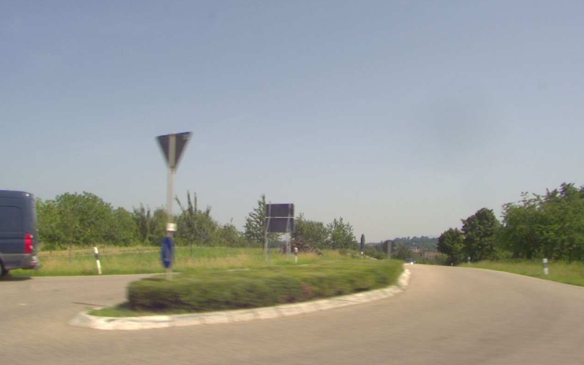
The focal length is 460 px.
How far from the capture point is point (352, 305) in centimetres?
941

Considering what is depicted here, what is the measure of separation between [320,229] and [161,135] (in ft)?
195

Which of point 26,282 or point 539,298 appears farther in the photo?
point 539,298

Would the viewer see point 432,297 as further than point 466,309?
Yes

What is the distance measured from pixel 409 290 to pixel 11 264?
1135 cm

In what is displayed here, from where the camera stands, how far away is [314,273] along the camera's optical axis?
986cm

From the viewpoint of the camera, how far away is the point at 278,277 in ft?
30.2

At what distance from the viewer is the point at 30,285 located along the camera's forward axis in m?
10.7

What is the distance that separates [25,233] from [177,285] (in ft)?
26.3

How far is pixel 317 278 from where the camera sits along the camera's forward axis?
31.1 feet

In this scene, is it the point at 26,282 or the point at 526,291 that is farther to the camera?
the point at 526,291

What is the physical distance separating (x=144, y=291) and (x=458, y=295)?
8.28 m

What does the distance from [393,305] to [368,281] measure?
4.16ft

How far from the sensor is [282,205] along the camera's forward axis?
28.6m

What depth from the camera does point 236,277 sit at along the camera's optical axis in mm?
8688

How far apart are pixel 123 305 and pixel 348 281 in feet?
15.9

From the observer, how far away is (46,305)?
26.3ft

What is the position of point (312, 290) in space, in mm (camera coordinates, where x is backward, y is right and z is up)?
(-9049, 400, -2077)

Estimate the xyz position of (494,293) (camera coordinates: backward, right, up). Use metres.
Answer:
(-13.09, 5.64, -3.01)

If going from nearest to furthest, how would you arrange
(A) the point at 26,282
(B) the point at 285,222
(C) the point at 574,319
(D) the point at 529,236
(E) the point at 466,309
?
(C) the point at 574,319, (E) the point at 466,309, (A) the point at 26,282, (B) the point at 285,222, (D) the point at 529,236

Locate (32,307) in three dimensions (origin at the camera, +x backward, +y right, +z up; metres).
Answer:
(-7.72, -4.70, -2.16)

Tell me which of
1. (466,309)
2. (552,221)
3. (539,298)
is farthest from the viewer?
(552,221)

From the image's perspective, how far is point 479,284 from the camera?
1632cm
